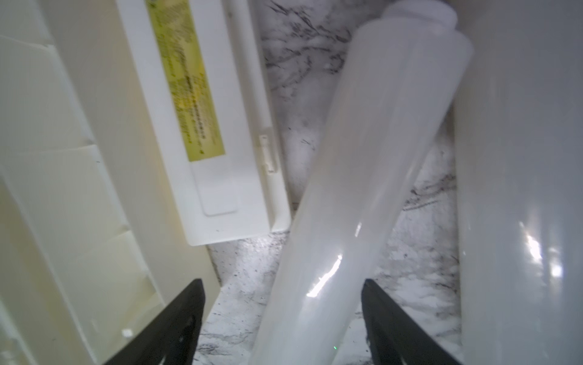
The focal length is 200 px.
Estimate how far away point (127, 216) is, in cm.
12.7
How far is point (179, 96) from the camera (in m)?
0.140
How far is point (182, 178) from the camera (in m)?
0.154
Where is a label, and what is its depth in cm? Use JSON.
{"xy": [171, 18], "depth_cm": 13.0}
